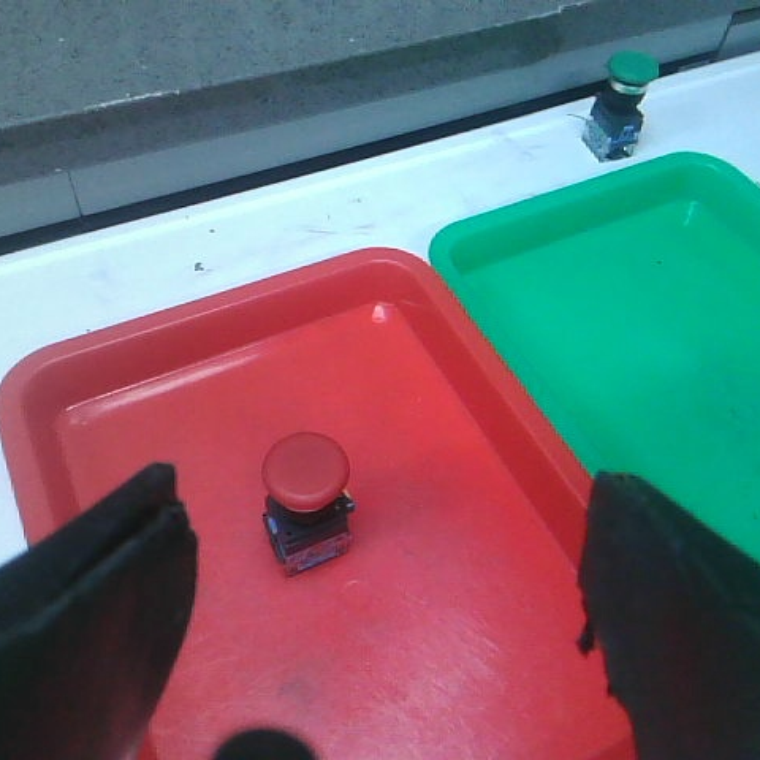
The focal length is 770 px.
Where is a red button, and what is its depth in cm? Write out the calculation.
Pixel: (307, 467)
Endpoints: (263, 472), (349, 472)
Apparent size = 349 - 263 = 86 px
Real size ≈ 3.7 cm
Depth = focal length * real size / apparent size = 770 * 3.7 / 86 = 33.1 cm
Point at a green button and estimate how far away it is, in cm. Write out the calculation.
Pixel: (630, 67)
Endpoints: (608, 68), (657, 68)
Apparent size = 657 - 608 = 49 px
Real size ≈ 3.7 cm
Depth = focal length * real size / apparent size = 770 * 3.7 / 49 = 58.1 cm
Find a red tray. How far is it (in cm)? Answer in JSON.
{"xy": [423, 645], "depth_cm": 37.0}
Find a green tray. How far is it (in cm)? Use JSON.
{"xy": [702, 347], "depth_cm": 50.4}
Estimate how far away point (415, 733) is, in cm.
34.5
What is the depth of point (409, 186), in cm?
59.1
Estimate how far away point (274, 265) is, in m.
0.526
